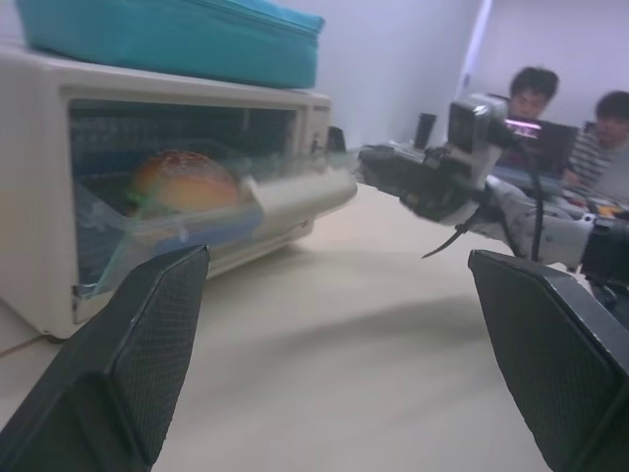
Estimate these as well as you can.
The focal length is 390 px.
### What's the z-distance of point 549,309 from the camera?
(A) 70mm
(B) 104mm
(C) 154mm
(A)

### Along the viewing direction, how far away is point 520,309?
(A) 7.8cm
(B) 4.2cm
(A)

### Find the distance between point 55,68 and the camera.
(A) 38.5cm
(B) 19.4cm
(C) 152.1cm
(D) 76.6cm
(B)

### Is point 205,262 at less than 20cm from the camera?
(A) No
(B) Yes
(B)

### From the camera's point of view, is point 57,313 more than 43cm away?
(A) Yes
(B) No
(B)

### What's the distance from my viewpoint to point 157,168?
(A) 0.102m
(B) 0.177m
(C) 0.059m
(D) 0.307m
(D)

